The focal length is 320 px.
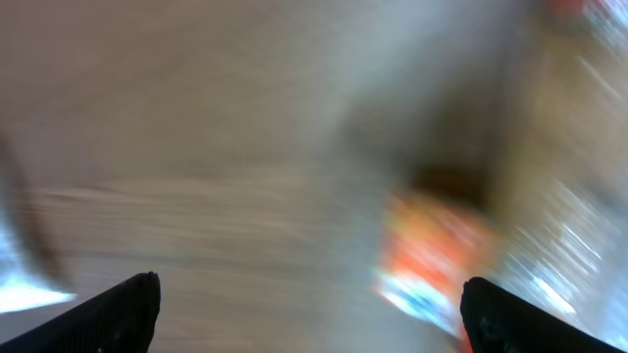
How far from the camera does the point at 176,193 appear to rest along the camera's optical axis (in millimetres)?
270

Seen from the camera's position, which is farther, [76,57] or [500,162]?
[76,57]

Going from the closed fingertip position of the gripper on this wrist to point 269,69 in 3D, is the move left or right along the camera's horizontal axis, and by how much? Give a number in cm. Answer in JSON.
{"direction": "left", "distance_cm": 2.7}

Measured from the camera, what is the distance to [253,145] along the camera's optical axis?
0.752 feet

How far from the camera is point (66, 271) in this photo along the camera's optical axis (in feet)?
1.22

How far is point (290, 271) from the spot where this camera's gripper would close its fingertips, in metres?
0.17

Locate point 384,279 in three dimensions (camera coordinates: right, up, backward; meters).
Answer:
(0.052, -0.075, -0.226)

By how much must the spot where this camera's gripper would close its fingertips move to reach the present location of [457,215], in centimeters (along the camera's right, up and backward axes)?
(8.5, 1.2, -8.9)

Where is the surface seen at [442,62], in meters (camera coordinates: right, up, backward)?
(0.071, 0.062, -0.173)

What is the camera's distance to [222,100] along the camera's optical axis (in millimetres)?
226

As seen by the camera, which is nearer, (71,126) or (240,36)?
(240,36)

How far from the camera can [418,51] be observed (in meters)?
0.17

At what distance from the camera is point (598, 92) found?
6.08 inches

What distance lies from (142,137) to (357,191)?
0.18 metres

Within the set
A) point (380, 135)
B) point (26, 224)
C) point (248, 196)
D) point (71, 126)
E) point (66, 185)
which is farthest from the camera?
point (26, 224)

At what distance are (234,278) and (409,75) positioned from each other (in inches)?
8.58

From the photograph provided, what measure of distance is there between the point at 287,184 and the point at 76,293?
13.14 inches

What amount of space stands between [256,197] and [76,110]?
184 mm

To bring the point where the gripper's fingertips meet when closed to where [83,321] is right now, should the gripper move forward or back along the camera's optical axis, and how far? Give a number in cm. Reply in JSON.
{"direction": "back", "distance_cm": 2.9}

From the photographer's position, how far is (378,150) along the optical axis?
20.0 centimetres

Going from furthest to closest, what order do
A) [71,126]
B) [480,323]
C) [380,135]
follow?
[71,126] > [380,135] > [480,323]

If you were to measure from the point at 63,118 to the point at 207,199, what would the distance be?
159 mm

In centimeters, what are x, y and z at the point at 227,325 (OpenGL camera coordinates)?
(-8.1, -14.5, -30.6)

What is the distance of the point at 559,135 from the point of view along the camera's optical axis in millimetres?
166

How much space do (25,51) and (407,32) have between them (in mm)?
319

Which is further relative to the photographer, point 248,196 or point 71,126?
point 71,126

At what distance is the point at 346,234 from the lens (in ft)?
0.74
